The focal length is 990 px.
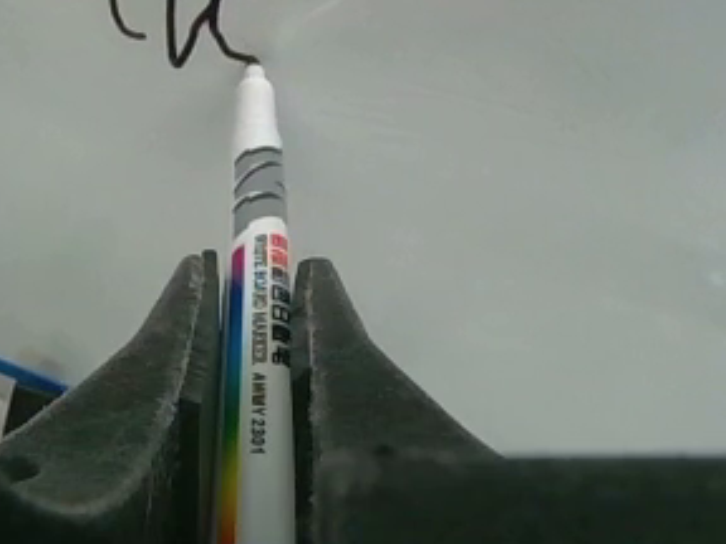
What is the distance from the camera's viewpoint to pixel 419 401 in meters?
0.096

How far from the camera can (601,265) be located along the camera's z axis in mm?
225

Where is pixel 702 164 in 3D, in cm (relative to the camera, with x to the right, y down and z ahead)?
(6.9, -2.2, 20.3)

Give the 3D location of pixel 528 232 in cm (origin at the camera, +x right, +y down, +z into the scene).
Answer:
(3.7, -0.9, 22.4)

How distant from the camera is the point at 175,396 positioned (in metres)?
0.096

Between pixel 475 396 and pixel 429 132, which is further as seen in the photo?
pixel 475 396

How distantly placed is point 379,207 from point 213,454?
0.133 metres

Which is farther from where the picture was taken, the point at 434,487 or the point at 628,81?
the point at 628,81

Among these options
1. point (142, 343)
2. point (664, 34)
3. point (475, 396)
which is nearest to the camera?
point (142, 343)

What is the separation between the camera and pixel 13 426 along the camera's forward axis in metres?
0.283

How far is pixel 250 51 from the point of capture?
0.210 metres

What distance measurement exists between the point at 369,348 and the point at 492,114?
107mm

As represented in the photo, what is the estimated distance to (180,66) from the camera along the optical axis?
0.216 m

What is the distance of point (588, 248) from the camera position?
8.76 inches

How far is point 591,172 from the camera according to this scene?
0.210 m

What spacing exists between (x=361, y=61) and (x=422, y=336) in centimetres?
7.7

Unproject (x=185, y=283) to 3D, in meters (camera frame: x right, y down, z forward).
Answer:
(-0.024, 0.001, 0.135)

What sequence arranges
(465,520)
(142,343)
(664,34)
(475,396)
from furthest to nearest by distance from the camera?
(475,396) → (664,34) → (142,343) → (465,520)

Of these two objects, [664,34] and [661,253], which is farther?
[661,253]

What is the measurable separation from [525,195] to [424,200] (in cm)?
2.3

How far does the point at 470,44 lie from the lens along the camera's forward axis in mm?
197

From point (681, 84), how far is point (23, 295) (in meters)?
0.183

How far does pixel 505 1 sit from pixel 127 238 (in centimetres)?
11.7
